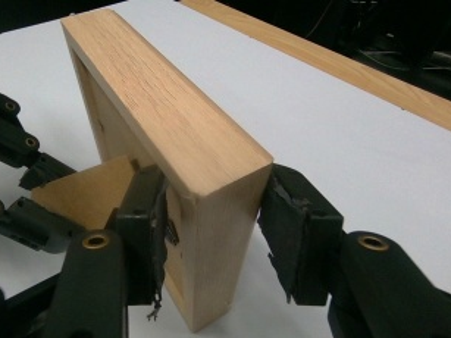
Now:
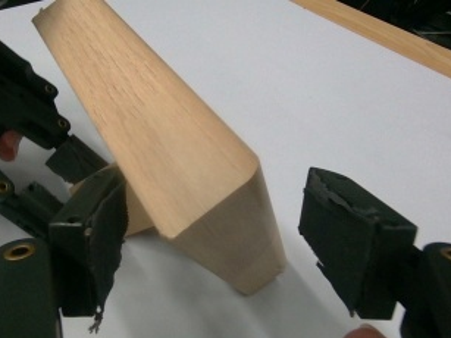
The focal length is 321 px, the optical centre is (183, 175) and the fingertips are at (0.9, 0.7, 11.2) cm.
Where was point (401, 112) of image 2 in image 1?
[340, 132]
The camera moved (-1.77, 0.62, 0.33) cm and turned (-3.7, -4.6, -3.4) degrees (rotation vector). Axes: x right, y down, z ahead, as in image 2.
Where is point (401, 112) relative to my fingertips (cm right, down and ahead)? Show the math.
Same point in image 1: (340, 132)
Lens distortion: small
Without the rotation = (340, 132) rotated by (3.7, 4.6, 3.4) degrees = (378, 119)
Disparity in x = 378 - 401 = -23 px
Pixels from centre = 378 - 183 = 195 px
Depth = (focal length * move right - pixels from centre * move ahead) / disparity = (321 * (-1.77) - 195 * 0.33) / (-23) = (-568.17 - 64.35) / (-23) = -632.52 / (-23) = 27.5 cm
Right of the camera ≈ 19.0 cm
Down from the camera ≈ -5.5 cm
From the fingertips = (right, down, depth) - fingertips = (19.0, -5.5, 27.5) - (0.9, 0.7, 11.2) = (18.1, -6.2, 16.3) cm
Would closing now pinch that exact spot? no
